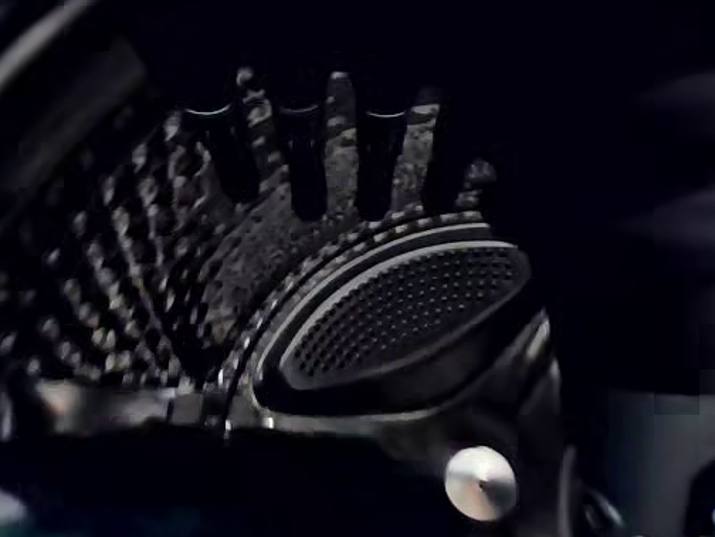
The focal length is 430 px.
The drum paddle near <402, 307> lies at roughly 0.538 m from the camera.
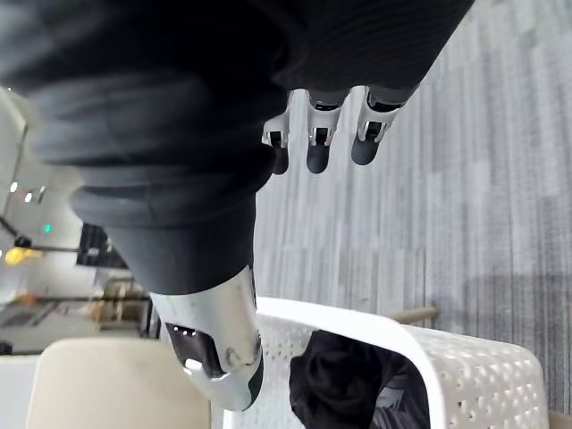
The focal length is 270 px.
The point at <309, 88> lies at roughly 0.062 m from the camera.
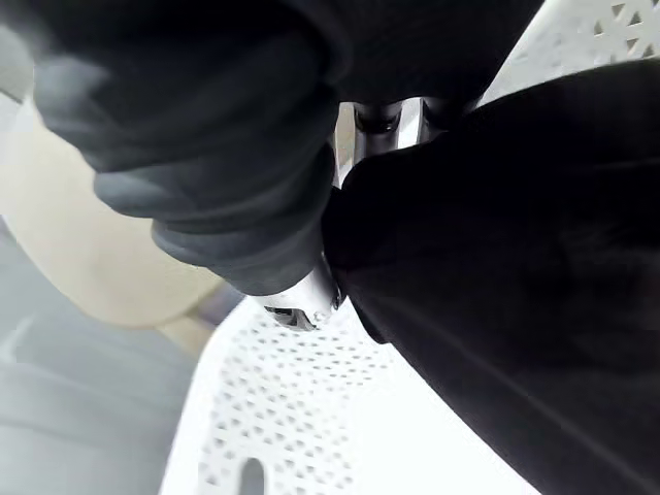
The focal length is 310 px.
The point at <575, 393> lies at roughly 0.058 m from the camera.
